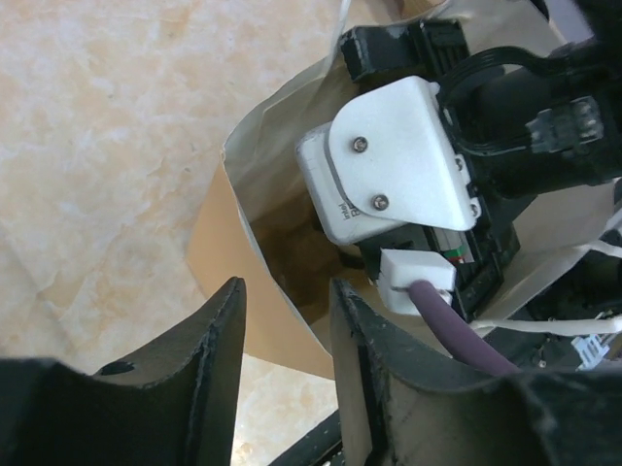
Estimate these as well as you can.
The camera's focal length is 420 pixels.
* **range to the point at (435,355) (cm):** 8.0
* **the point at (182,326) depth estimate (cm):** 9.6
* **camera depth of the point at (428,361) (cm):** 7.6
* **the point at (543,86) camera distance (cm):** 16.8
